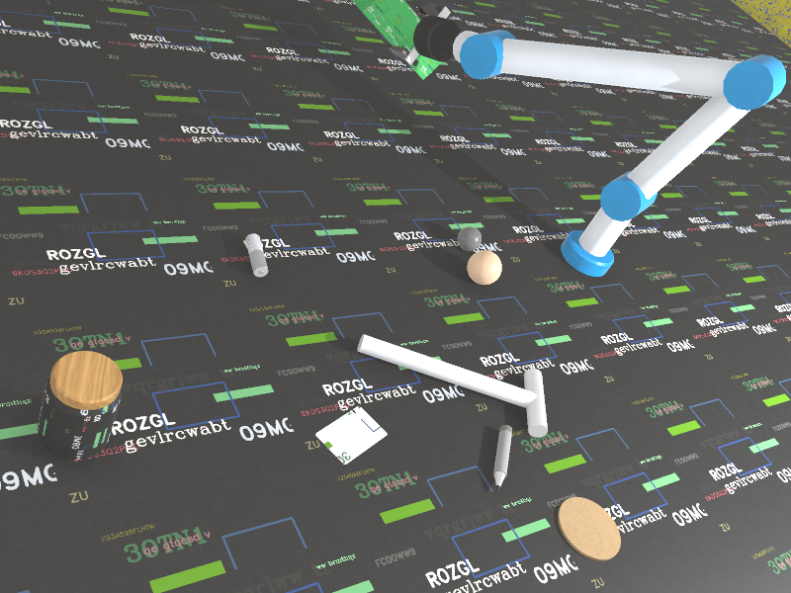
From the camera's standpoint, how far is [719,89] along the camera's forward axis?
4.276 ft

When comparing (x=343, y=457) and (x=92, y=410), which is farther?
(x=343, y=457)

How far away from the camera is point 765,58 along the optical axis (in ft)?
4.216

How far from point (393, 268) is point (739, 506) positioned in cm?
63.1

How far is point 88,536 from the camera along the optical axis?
828 mm

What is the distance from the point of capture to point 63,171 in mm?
1193

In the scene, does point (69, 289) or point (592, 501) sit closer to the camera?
point (69, 289)

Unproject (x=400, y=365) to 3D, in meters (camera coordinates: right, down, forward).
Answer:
(0.008, 0.095, 1.168)

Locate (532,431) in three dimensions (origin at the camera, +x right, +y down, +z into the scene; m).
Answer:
(0.191, 0.188, 1.174)

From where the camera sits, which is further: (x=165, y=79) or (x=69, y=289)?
(x=165, y=79)

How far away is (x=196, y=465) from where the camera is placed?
0.933m

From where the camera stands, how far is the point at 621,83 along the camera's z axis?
4.475 feet

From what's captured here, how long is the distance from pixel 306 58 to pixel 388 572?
3.725 feet

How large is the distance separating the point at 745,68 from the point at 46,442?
109.0 cm

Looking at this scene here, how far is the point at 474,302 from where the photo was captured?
4.434 ft

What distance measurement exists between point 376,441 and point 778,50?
2991 millimetres

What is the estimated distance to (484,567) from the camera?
3.241ft

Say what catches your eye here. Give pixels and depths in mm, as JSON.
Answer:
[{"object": "box", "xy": [396, 28], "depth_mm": 1608}, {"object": "hammer", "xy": [469, 380], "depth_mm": 1181}]
